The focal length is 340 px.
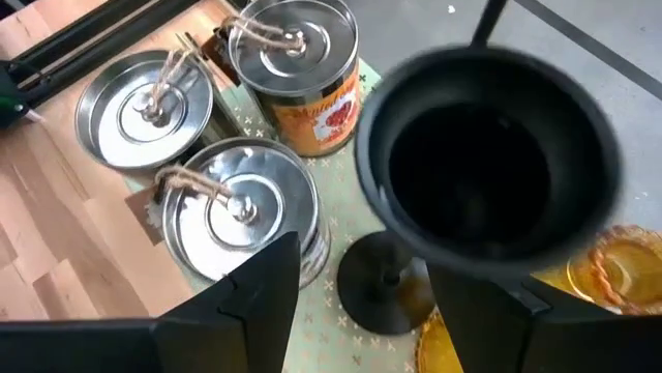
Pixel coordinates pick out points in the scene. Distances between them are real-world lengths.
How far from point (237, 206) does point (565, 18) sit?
5.968 feet

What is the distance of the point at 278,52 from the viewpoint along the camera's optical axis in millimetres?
191

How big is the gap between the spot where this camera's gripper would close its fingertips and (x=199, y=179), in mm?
97

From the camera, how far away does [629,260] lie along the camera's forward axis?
0.473 feet

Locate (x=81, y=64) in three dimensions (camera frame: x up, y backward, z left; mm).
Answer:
(171, -468, 362)

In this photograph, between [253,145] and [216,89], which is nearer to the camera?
[253,145]

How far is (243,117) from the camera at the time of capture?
27.8cm

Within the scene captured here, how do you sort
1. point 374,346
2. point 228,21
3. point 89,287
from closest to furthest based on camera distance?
point 228,21 < point 374,346 < point 89,287

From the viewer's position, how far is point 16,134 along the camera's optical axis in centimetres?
44.8

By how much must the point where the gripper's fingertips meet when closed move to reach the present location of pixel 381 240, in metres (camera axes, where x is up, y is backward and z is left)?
(-0.019, -0.119, -0.019)

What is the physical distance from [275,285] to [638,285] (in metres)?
0.158

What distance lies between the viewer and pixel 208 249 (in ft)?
0.517

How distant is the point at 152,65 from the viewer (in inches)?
7.62

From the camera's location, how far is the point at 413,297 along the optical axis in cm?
21.3

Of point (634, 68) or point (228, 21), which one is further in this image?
point (634, 68)

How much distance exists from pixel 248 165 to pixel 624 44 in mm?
1838

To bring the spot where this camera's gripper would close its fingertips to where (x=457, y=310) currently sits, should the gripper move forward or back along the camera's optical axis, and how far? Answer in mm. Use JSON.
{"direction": "back", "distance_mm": 25}

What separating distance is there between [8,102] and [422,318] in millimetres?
558

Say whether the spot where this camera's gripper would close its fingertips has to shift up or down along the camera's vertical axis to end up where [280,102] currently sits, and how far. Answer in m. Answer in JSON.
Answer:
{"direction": "up", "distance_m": 0.066}

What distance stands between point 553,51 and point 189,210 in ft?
5.525

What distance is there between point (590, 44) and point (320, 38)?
1698mm

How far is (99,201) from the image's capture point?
41.0 centimetres

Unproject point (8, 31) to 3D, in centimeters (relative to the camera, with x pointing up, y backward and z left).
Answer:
(23.3, -50.3, 49.6)

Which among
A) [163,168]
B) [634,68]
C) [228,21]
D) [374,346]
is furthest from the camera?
[634,68]

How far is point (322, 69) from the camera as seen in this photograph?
18.5 cm

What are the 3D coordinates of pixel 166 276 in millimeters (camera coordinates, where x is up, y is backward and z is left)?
(-101, -375, 193)

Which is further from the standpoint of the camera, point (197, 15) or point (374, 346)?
point (197, 15)
